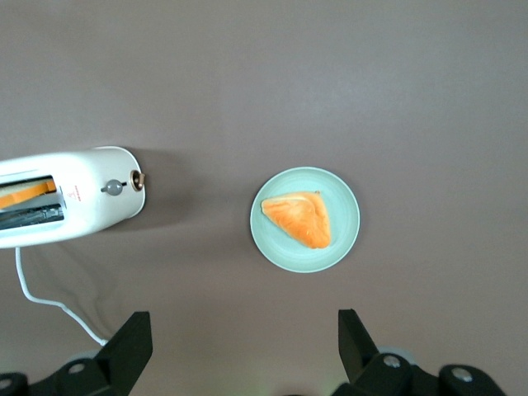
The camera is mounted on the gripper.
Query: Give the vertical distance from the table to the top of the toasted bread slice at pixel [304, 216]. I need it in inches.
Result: 1.8 in
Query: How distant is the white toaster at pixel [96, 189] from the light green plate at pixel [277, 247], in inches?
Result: 12.7 in
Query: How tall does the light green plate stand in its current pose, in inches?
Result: 0.7 in
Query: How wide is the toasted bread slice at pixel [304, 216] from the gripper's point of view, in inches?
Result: 4.2 in
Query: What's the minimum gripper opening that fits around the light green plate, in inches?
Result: 7.9 in
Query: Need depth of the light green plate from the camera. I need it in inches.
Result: 23.9 in
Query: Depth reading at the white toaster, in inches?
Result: 17.9 in
